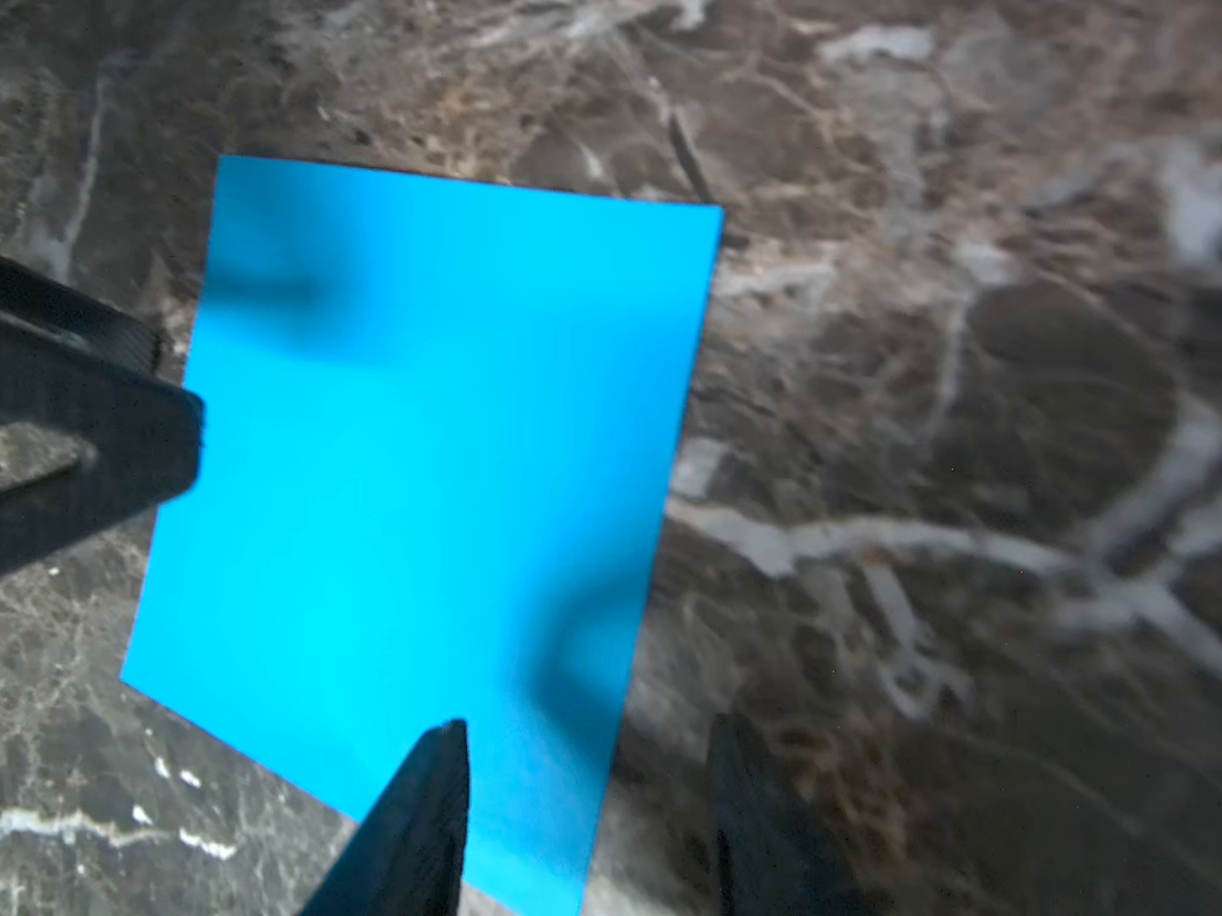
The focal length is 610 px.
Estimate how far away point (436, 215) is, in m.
0.12
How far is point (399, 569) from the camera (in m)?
0.12
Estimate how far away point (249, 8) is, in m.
0.15
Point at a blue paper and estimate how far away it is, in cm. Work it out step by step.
Position in the image: (444, 343)
Endpoints: (351, 817), (474, 184)
Apparent size = sqrt((474 - 351)^2 + (817 - 184)^2) = 645 px
Actual size: about 12.2 cm
Depth = focal length * actual size / apparent size = 610 * 12.2 / 645 = 11.5 cm
